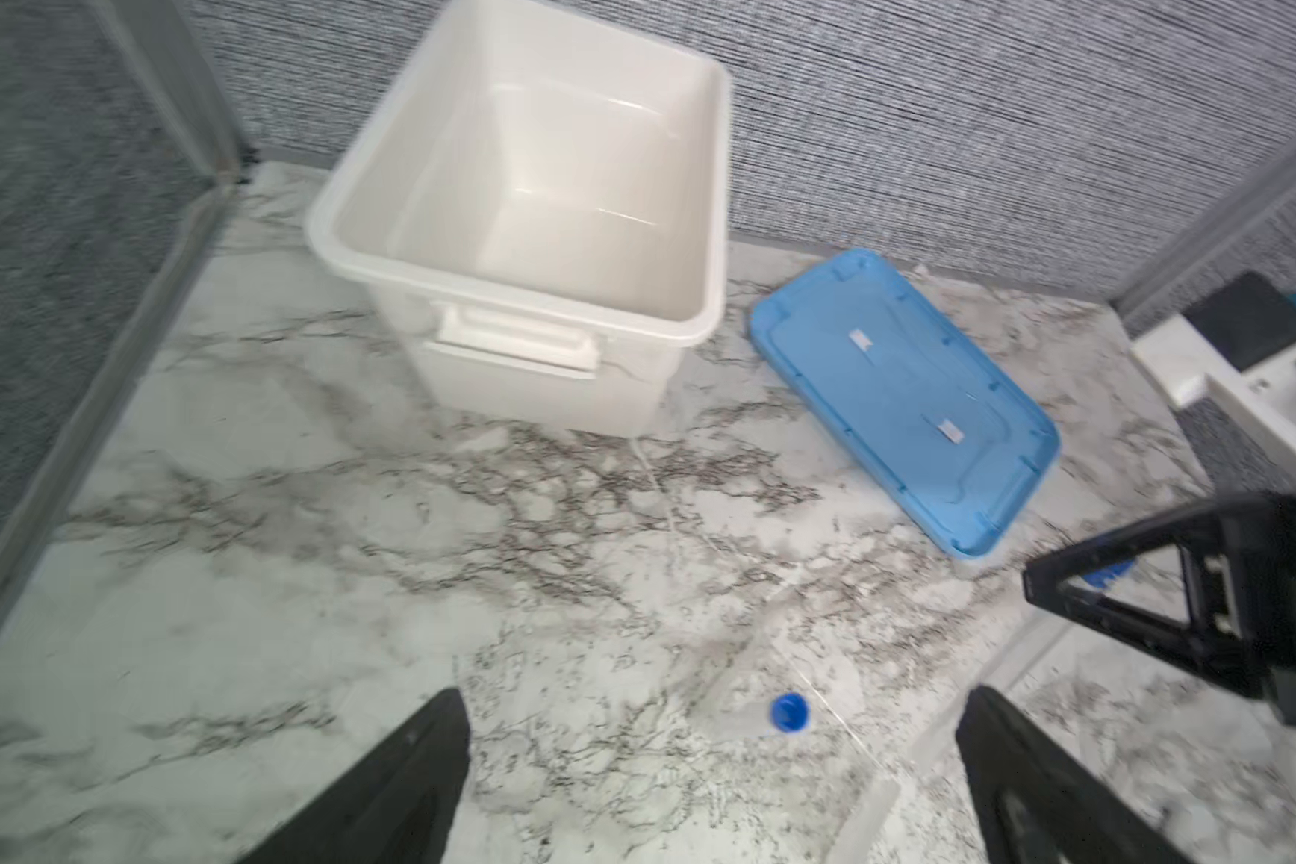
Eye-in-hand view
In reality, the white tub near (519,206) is 0.24 m wide.
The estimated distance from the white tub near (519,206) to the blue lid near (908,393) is 0.47 m.
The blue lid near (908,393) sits 0.56 m from the camera.
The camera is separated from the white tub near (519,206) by 0.55 m.
